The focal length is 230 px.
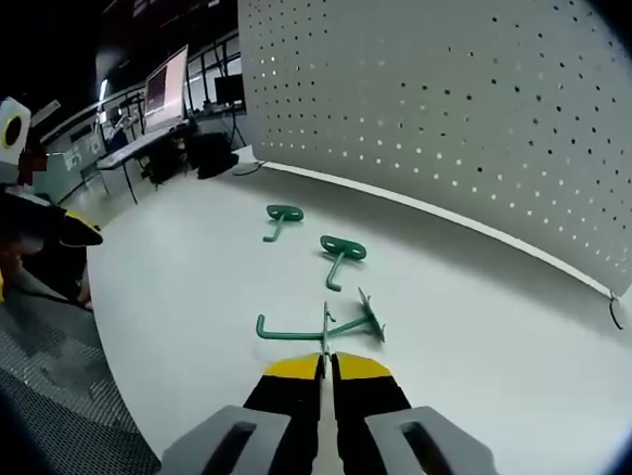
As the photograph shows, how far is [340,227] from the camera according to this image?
25.5 cm

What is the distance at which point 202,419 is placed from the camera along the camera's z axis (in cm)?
10.2

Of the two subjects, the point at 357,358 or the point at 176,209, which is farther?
the point at 176,209

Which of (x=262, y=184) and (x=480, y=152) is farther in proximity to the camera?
(x=262, y=184)

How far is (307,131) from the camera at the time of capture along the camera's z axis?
327mm

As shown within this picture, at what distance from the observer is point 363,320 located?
0.16 m

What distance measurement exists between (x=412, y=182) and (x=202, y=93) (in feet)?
18.30

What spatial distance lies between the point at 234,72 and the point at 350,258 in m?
5.41

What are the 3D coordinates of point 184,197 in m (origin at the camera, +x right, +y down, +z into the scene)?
(-0.238, -0.073, 0.364)

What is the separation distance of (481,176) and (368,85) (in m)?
0.17

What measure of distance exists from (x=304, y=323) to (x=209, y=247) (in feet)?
0.48

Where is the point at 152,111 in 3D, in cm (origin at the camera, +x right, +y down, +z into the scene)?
(-58.9, -45.8, 57.2)

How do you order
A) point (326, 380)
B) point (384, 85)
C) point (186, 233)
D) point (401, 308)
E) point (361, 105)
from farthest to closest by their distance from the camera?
1. point (186, 233)
2. point (361, 105)
3. point (384, 85)
4. point (401, 308)
5. point (326, 380)

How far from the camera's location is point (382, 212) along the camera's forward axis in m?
0.28

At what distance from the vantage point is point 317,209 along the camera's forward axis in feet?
0.94

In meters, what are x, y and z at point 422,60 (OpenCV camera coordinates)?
(0.111, -0.193, 0.172)

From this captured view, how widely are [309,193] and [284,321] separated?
0.20m

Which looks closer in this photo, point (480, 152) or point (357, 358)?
point (357, 358)

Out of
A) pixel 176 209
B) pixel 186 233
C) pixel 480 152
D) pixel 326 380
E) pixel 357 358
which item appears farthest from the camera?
pixel 176 209

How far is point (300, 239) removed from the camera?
0.798 ft

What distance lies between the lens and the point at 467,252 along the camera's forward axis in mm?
208

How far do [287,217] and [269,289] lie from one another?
0.10 m

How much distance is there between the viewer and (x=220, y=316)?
17.1 centimetres
